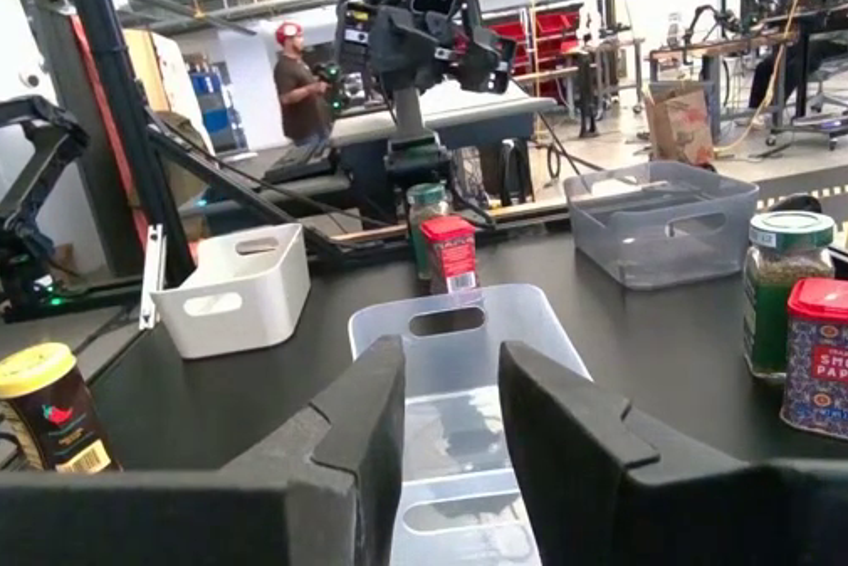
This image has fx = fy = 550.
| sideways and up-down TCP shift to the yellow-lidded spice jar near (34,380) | 24.3 cm to the left; 13.2 cm down |
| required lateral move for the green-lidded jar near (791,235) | right |
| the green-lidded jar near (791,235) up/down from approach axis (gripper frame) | 4.6 cm down |
